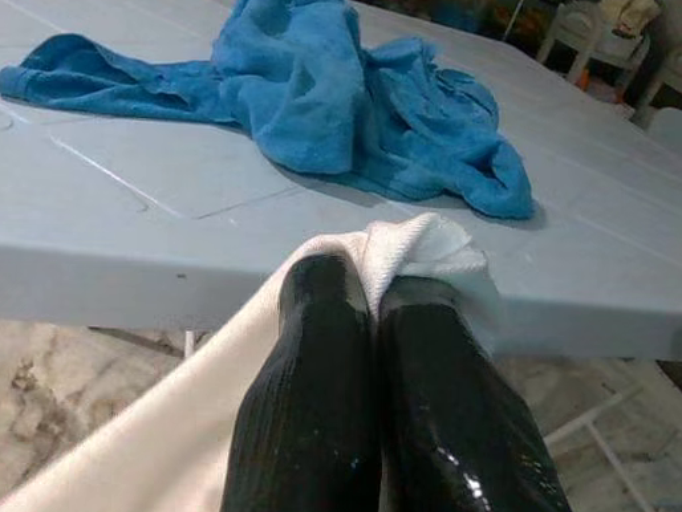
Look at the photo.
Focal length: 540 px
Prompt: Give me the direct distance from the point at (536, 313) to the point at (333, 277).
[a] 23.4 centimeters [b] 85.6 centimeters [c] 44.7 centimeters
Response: a

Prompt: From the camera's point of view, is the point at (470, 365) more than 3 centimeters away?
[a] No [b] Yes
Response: b

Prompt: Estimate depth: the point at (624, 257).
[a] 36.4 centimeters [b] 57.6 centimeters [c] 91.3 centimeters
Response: a

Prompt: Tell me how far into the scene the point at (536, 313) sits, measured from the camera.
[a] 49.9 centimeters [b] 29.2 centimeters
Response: b

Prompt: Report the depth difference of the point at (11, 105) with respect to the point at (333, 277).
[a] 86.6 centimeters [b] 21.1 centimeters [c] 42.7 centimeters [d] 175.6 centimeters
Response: b

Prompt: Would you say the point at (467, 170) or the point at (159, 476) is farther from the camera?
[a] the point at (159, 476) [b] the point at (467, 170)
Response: b

